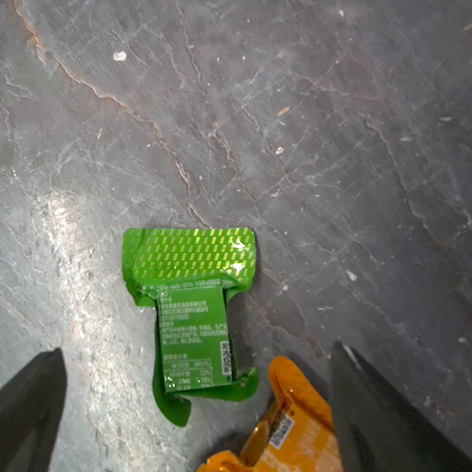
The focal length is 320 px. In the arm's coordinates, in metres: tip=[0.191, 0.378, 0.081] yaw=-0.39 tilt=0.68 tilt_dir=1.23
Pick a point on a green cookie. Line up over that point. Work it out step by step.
Green cookie: pixel (191, 331)
Where the gripper would land: (197, 343)
Error right in the picture ≈ -0.003 m
Error up in the picture ≈ 0.005 m
Picture right, in the arm's axes = (cos(yaw), sin(yaw)) = (cos(-0.39), sin(-0.39)) = (0.925, -0.380)
Picture up, in the arm's axes = (-sin(yaw), cos(yaw)) = (0.380, 0.925)
Move = error right * picture right + error up * picture up = -0.003 * (0.925, -0.380) + 0.005 * (0.380, 0.925) = (-0.001, 0.006) m
Target = tip + move = (0.191, 0.378) + (-0.001, 0.006) = (0.190, 0.384) m
Length of the move = sqrt((-0.001)^2 + 0.006^2) = 0.006 m
Lined up before moving (within 0.02 m)? 0.006 < 0.02, so yes
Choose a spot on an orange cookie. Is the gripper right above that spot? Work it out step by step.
Orange cookie: pixel (284, 443)
Where the gripper would land: (197, 343)
Error right in the picture ≈ 0.037 m
Error up in the picture ≈ -0.038 m
Picture right, in the arm's axes = (cos(yaw), sin(yaw)) = (cos(-0.39), sin(-0.39)) = (0.925, -0.380)
Picture up, in the arm's axes = (-sin(yaw), cos(yaw)) = (0.380, 0.925)
Move = error right * picture right + error up * picture up = 0.037 * (0.925, -0.380) + (-0.038) * (0.380, 0.925) = (0.020, -0.049) m
Target = tip + move = (0.191, 0.378) + (0.020, -0.049) = (0.211, 0.329) m
Length of the move = sqrt(0.020^2 + (-0.049)^2) = 0.053 m
Lined up (within 0.02 m)? 0.053 >= 0.02, so no
